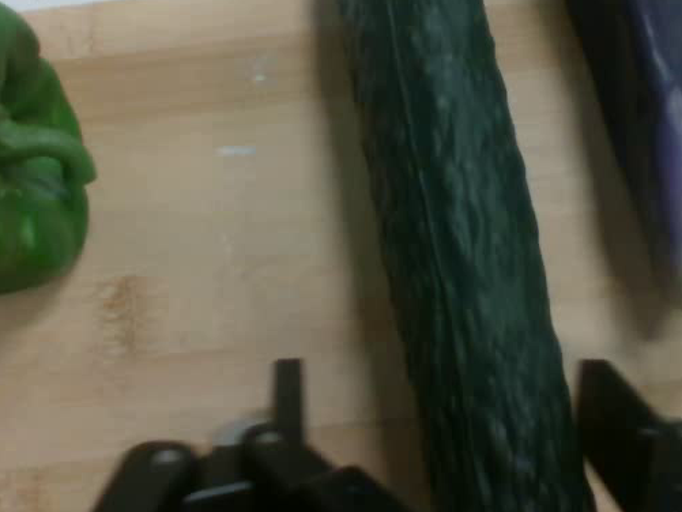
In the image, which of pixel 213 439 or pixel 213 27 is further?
pixel 213 27

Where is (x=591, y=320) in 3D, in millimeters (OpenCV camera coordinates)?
(66, 17, 221)

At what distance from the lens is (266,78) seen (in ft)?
0.802

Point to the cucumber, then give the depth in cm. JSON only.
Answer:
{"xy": [458, 219], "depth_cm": 18.2}

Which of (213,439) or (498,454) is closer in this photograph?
(498,454)

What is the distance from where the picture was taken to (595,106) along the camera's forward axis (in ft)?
0.786

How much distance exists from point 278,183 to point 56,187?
6.0cm

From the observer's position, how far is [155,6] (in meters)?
0.253

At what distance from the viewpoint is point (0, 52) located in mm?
191

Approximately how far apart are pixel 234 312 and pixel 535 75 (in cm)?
11.2

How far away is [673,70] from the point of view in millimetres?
206

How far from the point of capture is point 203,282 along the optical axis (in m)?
0.226

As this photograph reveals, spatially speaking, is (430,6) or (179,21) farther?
(179,21)

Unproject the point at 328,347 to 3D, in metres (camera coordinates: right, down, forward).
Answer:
(-0.003, 0.025, 0.220)

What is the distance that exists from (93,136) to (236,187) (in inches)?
1.79

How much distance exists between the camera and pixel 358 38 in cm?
20.8

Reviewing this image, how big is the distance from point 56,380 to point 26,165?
5.7cm

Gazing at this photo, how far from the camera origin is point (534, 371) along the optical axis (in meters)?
0.173
